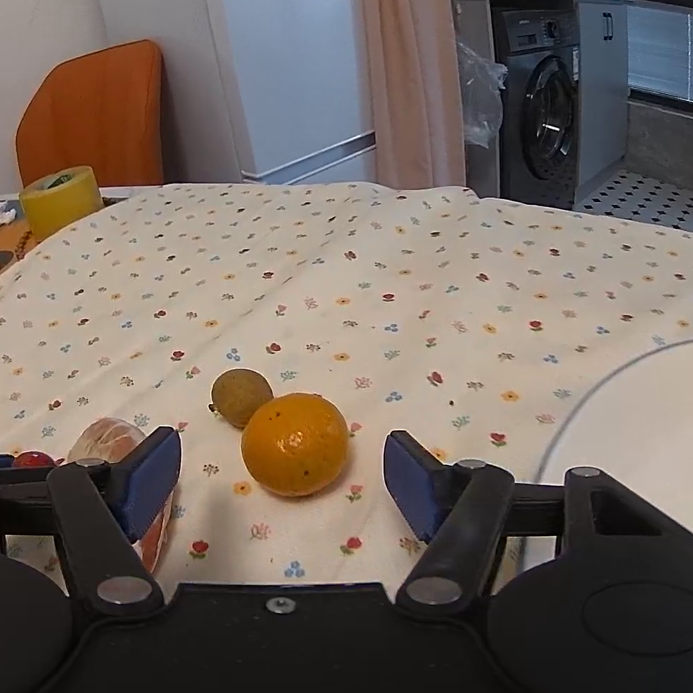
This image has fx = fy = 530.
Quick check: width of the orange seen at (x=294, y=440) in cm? 3.9 cm
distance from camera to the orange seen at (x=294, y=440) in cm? 18.5 cm
